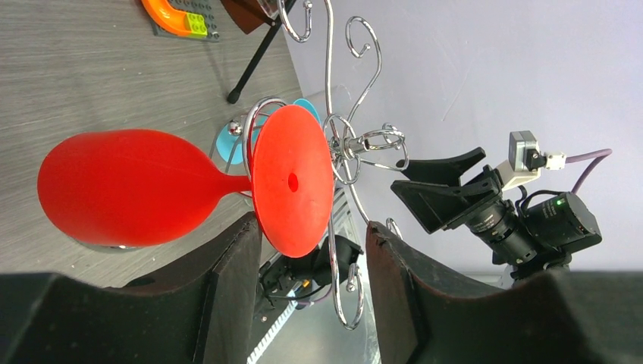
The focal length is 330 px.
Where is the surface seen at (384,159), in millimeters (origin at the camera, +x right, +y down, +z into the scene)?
(159, -59, 836)

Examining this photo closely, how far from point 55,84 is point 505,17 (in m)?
0.729

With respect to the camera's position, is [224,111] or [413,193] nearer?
[413,193]

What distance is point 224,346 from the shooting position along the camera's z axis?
0.088 m

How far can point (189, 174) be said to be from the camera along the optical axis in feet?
0.610

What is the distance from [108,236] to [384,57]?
68.1 cm

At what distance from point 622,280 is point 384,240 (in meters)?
0.078

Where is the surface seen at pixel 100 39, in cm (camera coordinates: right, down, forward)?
(-28.7, -18.7, 42.0)

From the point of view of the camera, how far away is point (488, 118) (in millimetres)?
699

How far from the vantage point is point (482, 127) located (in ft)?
2.333

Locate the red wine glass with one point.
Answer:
(122, 190)

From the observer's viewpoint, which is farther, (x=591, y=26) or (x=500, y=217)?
(x=591, y=26)

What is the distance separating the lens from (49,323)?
0.115 feet

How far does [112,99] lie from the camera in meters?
0.424

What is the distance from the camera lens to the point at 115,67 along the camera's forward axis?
0.432 m

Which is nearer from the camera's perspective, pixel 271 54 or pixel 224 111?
pixel 224 111

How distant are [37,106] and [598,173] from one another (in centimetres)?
92.1

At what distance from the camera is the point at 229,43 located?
24.56 inches
